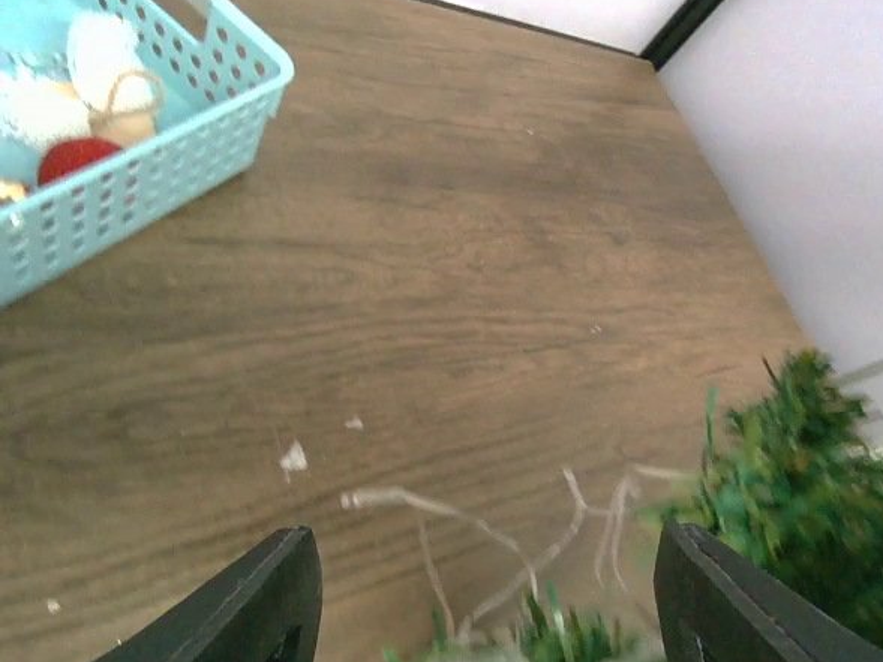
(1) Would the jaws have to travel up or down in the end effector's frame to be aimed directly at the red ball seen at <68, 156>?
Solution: Up
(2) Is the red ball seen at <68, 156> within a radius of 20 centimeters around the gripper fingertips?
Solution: No
